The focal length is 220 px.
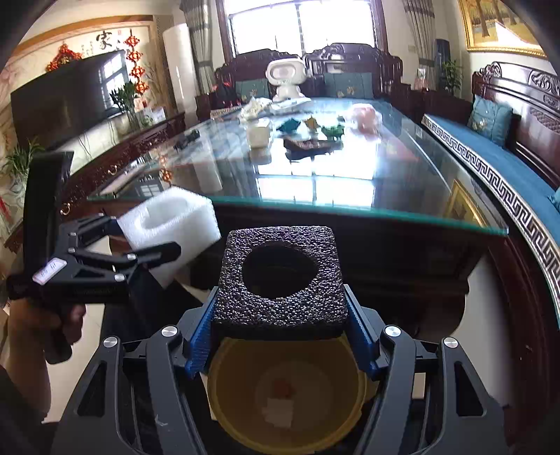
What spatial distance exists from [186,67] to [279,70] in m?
1.783

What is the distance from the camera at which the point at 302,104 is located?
78.0 cm

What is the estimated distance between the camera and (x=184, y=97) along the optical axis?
2.116m

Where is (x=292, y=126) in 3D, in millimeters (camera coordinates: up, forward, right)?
(281, 503, 34)

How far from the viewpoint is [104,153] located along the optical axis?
1.135 metres

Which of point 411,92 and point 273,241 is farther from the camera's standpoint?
point 411,92

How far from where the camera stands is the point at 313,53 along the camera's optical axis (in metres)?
1.720

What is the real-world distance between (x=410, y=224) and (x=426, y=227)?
0.077 feet

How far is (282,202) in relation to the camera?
0.270 meters

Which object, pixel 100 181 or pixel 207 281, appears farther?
pixel 100 181

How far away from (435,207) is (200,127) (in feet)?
3.056

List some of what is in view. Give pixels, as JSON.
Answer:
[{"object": "yellow bin", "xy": [245, 420]}, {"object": "black foam block", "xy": [280, 277]}]

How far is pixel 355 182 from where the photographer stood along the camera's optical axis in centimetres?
28.9

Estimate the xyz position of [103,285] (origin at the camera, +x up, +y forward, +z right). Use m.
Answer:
(-0.031, 0.098, -0.109)

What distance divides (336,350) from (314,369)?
188mm

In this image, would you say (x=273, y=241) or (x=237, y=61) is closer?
(x=273, y=241)

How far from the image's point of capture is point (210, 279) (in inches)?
17.84

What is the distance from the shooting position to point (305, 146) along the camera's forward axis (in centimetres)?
38.6
